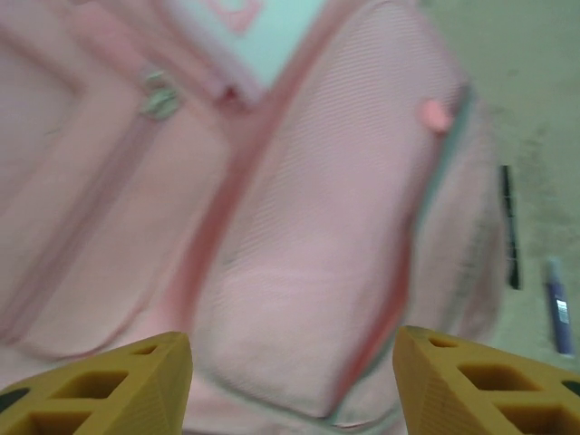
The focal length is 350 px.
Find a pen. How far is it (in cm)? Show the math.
Pixel: (556, 294)
Opposite edges: (551, 257), (566, 355)
Apparent span = sqrt((566 - 551)**2 + (355 - 257)**2) = 99 px
Real span ~ 12.7 cm
Depth = focal length * real span / apparent span = 350 * 12.7 / 99 = 44.9 cm
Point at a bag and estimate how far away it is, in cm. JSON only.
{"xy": [258, 177], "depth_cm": 15.7}
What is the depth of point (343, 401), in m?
0.17
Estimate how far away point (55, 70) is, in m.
0.12
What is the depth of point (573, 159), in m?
0.48
